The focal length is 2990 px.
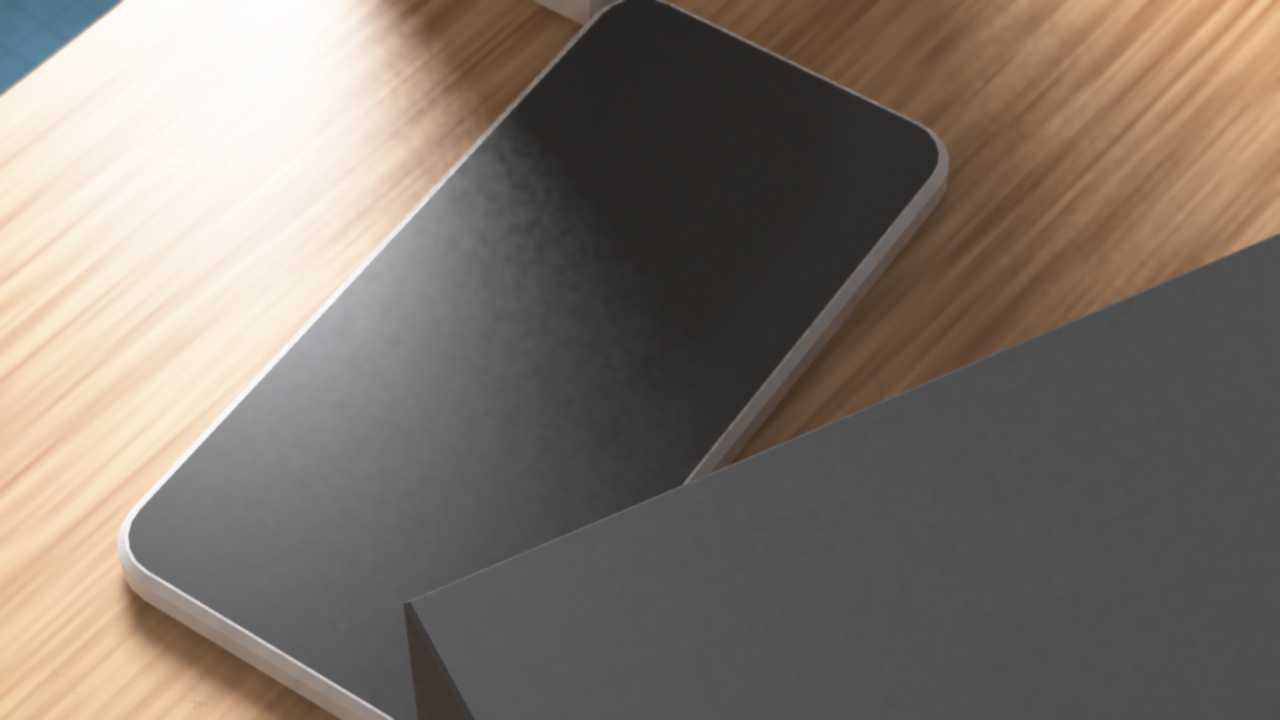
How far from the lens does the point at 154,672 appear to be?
0.491 metres

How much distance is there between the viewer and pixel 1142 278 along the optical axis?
540 millimetres

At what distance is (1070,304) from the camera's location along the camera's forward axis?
1.762ft

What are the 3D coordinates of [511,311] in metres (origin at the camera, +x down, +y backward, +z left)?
(-0.009, -0.526, 0.023)

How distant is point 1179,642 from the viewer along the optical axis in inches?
16.07

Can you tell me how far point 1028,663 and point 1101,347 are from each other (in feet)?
0.184

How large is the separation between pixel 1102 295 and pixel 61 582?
0.190 meters

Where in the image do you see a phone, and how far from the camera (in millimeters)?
(535, 346), 521 millimeters

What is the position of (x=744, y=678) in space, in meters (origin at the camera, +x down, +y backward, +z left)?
(0.043, -0.405, -0.014)

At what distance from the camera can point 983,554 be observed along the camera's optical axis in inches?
16.42

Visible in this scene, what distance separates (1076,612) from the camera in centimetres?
41.1

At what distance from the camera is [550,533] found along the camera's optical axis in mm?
498

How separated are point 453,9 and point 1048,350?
0.185 meters

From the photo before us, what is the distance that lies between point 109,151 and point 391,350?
0.078 meters

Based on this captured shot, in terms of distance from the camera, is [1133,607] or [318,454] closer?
[1133,607]

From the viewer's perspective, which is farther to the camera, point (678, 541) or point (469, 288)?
point (469, 288)

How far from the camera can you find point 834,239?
0.536 metres

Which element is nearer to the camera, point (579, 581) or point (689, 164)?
point (579, 581)
